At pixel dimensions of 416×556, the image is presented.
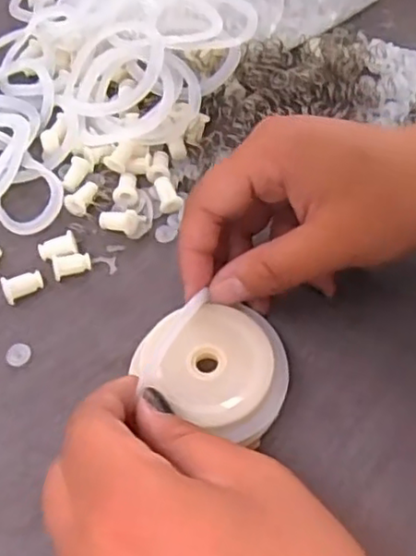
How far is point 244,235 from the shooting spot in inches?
10.89

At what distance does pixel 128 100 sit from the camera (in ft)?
1.062

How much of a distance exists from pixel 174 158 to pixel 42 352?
11.5cm

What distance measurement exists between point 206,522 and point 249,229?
14.3 cm

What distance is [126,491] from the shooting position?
0.529ft

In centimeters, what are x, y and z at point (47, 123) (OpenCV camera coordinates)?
(-8.2, -8.1, 33.4)

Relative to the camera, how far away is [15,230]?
296 millimetres

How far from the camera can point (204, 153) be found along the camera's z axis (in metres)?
0.319

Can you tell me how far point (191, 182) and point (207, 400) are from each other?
4.72 inches

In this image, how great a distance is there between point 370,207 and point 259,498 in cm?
10.8

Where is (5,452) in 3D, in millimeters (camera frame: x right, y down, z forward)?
(-72, 62, 246)

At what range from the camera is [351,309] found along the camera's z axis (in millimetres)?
275

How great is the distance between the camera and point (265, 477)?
0.609ft

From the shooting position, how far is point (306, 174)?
230 millimetres

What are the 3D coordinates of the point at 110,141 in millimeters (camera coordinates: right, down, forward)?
(-47, -67, 311)

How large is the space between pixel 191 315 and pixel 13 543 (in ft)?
0.315

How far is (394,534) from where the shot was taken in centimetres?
22.7
